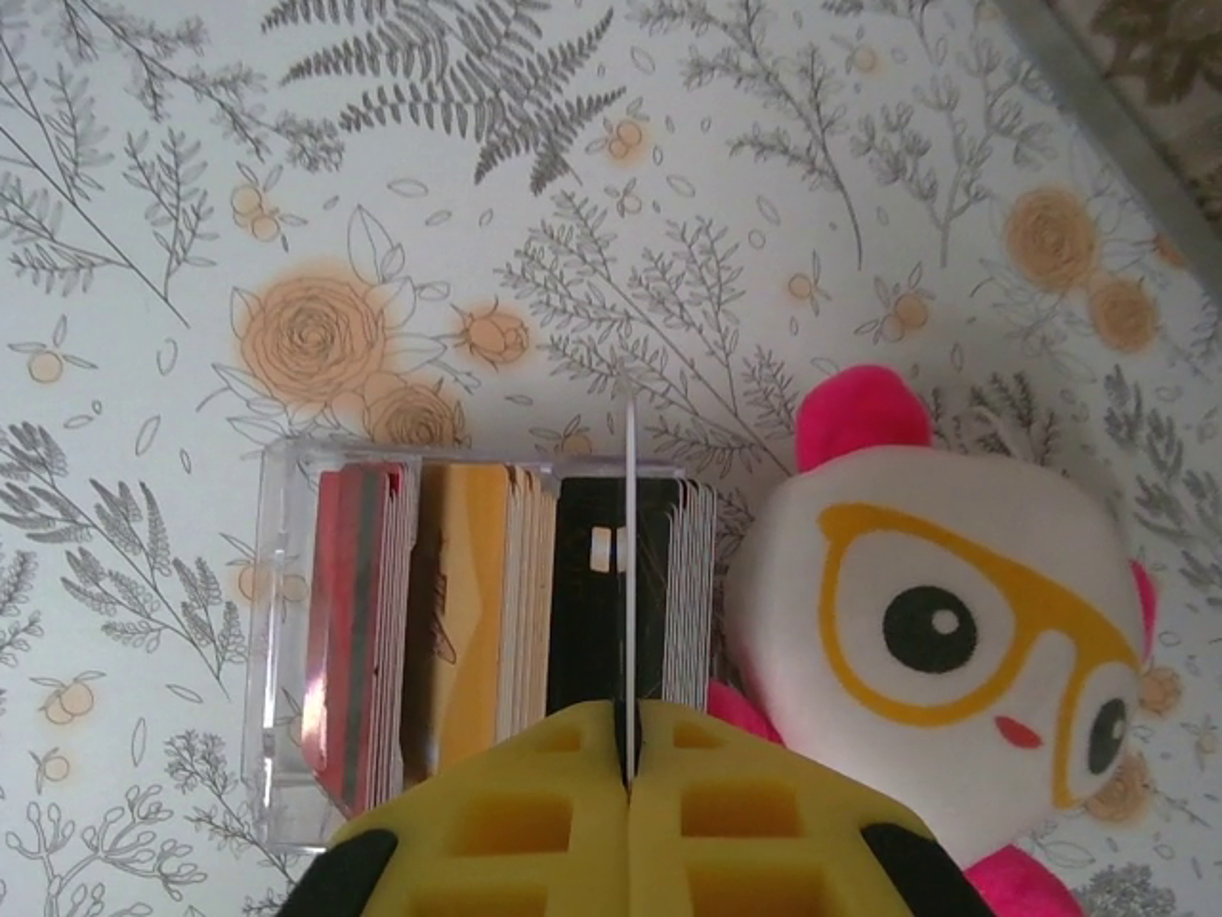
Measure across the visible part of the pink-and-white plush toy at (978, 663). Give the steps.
Real size ≈ 11.1 cm
Endpoints: (753, 525), (1121, 751)
Size in pixels = √((1121 - 753)² + (751 - 525)²) = 432 px
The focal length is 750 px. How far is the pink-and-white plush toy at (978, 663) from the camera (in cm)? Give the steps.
Depth = focal length × real size / size in pixels = 750 × 11.1 / 432 = 19.3 cm
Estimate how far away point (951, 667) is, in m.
0.18
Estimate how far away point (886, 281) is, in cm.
26.8
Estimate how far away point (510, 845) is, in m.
0.07
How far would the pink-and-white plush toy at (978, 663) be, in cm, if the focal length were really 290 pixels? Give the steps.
Depth = focal length × real size / size in pixels = 290 × 11.1 / 432 = 7.5 cm
